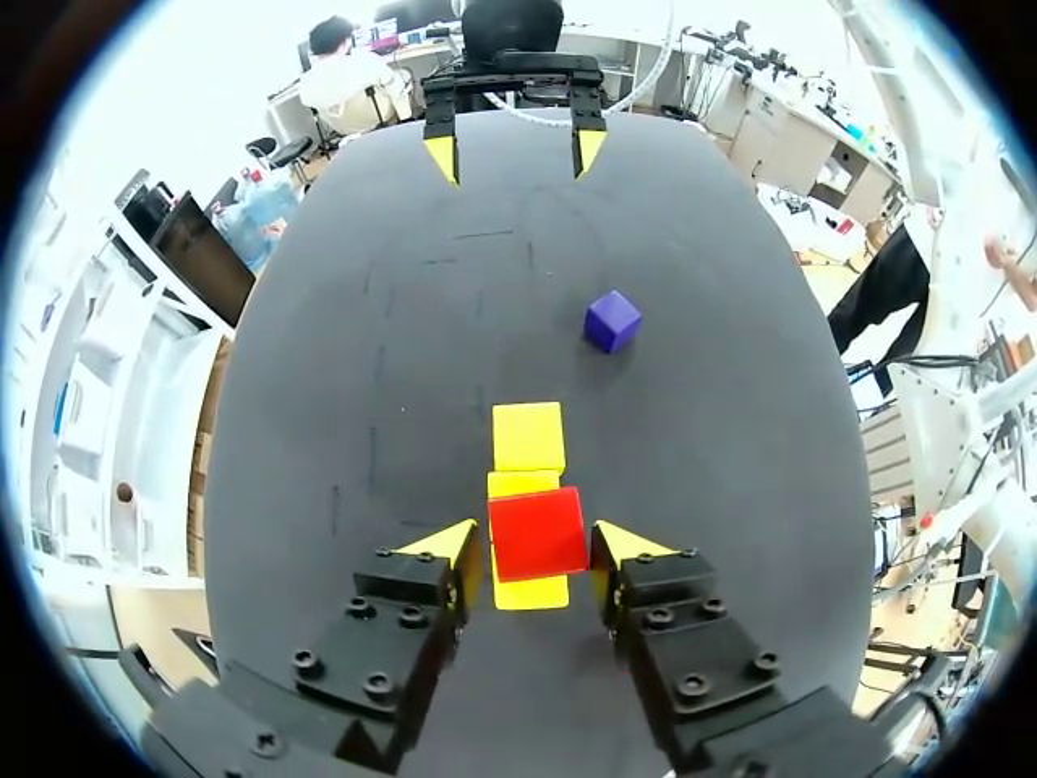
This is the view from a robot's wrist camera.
For my lab report, what is the width of the yellow cubes? Measure in millimetres. Just the number.
=> 30
Quick one: depth of the red cube? Measure in millimetres. Just the number.
=> 109
In this picture, how far from the camera is the yellow cubes? Measure in millimetres. Just the number.
=> 148
